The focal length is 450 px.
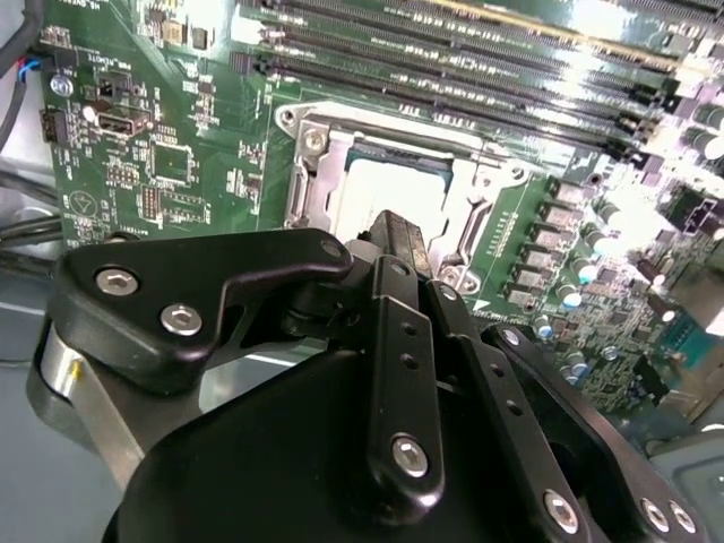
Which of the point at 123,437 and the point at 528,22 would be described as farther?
the point at 528,22

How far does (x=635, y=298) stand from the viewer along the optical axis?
211 millimetres

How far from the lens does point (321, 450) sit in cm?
6.8

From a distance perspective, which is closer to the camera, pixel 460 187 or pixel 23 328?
pixel 460 187

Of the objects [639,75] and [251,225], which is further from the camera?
[251,225]

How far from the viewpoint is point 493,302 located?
217 mm

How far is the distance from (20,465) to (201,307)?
0.14m

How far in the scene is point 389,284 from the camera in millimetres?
113

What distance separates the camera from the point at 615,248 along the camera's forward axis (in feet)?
0.65

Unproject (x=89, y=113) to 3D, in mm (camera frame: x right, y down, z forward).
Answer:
(-102, -58, 167)

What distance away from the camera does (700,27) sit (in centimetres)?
15.3

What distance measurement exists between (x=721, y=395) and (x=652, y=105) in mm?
136

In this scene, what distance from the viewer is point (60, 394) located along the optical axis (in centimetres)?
7.9

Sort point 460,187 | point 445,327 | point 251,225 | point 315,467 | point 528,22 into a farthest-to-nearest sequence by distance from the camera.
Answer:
1. point 251,225
2. point 460,187
3. point 528,22
4. point 445,327
5. point 315,467

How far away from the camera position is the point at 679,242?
19.5cm

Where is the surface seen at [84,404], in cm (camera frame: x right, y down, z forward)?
(-4.6, 2.3, 7.4)

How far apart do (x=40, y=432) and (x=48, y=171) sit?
0.12 m

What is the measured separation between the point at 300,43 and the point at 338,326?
0.348ft

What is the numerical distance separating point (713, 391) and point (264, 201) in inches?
8.68

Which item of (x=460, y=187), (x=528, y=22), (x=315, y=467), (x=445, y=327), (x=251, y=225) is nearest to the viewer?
(x=315, y=467)

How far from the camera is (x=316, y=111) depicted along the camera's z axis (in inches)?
6.81

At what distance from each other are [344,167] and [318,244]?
7.3 cm

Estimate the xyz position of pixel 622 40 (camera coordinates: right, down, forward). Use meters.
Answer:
(0.092, -0.080, 0.155)
